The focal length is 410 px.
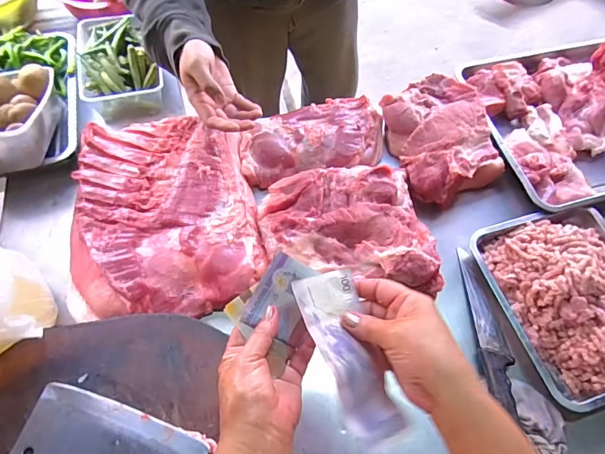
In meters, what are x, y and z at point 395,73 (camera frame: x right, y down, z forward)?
(0.473, -0.783, 2.073)

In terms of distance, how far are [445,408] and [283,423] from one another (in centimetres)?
12.8

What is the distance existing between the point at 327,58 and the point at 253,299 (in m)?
0.931

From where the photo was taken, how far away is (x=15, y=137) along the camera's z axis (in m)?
0.675

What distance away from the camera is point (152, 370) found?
52.9 cm

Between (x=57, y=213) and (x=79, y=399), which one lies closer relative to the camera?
(x=79, y=399)

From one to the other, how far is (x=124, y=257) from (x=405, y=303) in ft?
1.542

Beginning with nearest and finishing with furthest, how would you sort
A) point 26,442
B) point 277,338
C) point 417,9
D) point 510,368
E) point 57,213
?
1. point 277,338
2. point 26,442
3. point 510,368
4. point 57,213
5. point 417,9

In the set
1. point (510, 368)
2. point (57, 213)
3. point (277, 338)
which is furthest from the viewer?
point (57, 213)

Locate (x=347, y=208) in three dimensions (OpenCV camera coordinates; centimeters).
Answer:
(7.6, -3.1, 68.7)

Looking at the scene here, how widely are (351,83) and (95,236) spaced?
2.936ft

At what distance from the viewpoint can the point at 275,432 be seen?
325mm

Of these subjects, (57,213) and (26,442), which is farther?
(57,213)

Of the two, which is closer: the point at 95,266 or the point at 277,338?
the point at 277,338

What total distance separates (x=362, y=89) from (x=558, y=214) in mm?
1545

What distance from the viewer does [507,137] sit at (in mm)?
844

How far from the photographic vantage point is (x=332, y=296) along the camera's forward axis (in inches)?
15.17

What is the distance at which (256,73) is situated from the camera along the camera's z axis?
45.61 inches

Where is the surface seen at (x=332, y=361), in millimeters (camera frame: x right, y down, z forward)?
(26, 115, 348)

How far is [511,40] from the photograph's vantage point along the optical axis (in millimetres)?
1944

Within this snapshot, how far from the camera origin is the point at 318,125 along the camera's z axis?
31.57 inches

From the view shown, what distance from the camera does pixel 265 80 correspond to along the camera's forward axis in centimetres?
117.8

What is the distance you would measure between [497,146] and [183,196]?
0.602 meters
